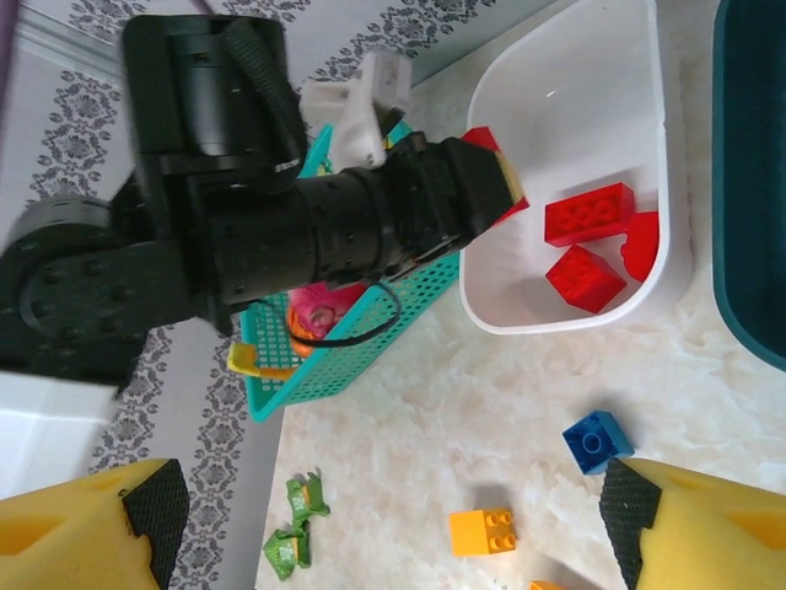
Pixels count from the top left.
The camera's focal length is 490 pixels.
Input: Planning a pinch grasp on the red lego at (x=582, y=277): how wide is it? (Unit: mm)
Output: ~47 mm.
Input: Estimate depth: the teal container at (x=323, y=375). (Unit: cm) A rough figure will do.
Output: ~53 cm.
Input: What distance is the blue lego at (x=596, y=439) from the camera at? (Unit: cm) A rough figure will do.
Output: ~33 cm.
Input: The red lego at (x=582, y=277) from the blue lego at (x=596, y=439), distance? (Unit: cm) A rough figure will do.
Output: ~11 cm.
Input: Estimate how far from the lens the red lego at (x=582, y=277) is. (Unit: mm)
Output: ~336 mm.
